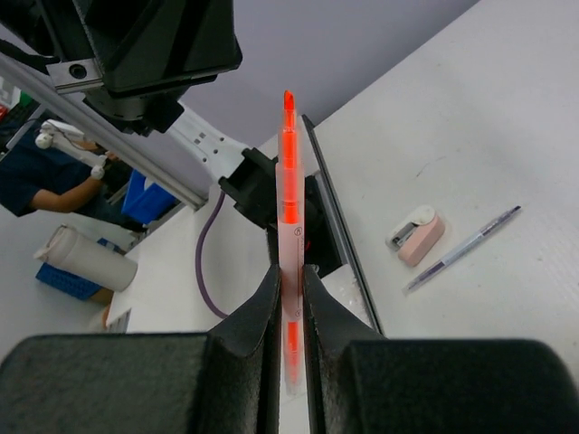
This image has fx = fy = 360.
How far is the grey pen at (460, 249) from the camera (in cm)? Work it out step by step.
Physical size ≈ 14.5 cm
Edge pixels: (403, 293), (519, 206)
Size in pixels = √((519 − 403)² + (293 − 206)²) = 145 px
Distance from the camera = focal length × physical size ÷ size in pixels = 360 × 14.5 ÷ 145 = 36.0 cm
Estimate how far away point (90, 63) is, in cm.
13.9
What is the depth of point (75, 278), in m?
2.249
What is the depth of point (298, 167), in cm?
12.3
